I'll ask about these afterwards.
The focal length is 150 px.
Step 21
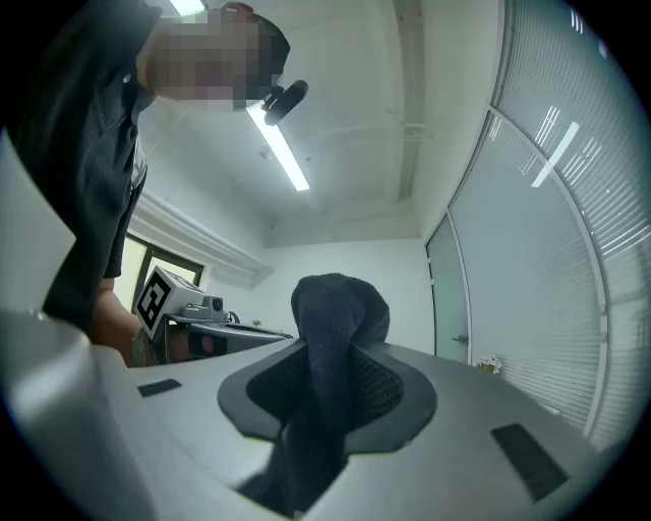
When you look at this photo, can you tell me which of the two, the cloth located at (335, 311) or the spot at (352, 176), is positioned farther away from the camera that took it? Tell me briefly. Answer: the spot at (352, 176)
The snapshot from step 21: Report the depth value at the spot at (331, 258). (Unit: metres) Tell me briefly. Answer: About 2.66 m from the camera.
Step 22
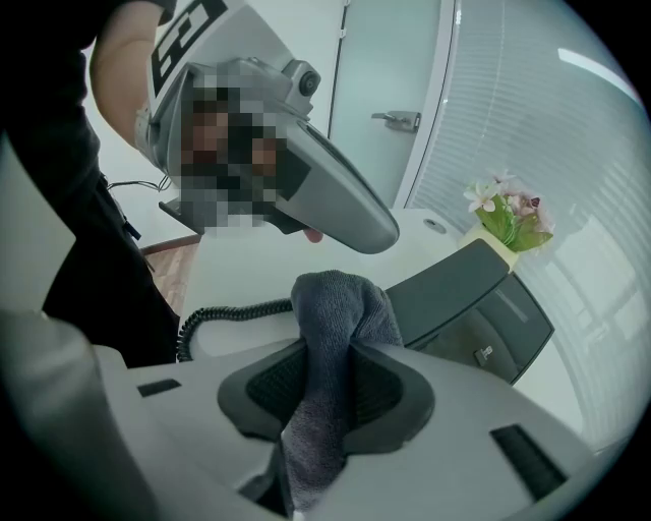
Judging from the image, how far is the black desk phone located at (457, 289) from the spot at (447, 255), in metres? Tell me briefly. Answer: ~0.21 m
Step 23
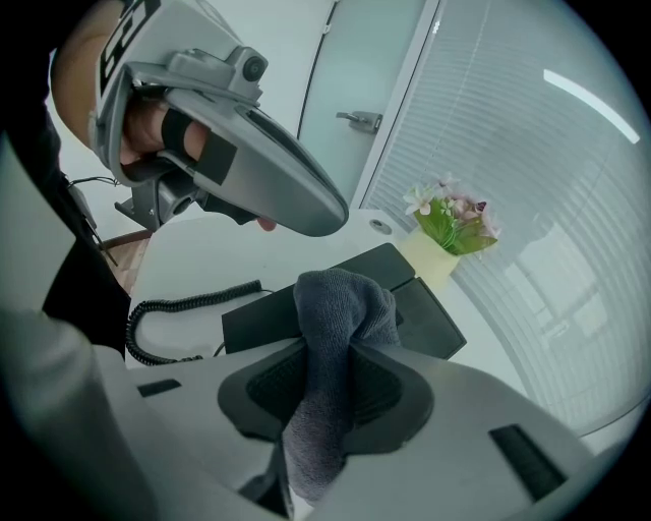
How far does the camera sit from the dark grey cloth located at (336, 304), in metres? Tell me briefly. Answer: Approximately 0.10 m.
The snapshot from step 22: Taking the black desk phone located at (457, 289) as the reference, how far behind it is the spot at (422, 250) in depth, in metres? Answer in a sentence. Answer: The spot at (422, 250) is farther by 0.16 m.
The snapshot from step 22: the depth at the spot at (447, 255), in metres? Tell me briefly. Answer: Close to 0.27 m.
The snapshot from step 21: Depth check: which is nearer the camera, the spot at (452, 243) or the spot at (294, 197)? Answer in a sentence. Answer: It's the spot at (452, 243).
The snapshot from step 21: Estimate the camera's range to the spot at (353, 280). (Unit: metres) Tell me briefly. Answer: Somewhere near 0.10 m.
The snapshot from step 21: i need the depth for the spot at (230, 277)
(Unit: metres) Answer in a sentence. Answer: Its depth is about 2.54 m.
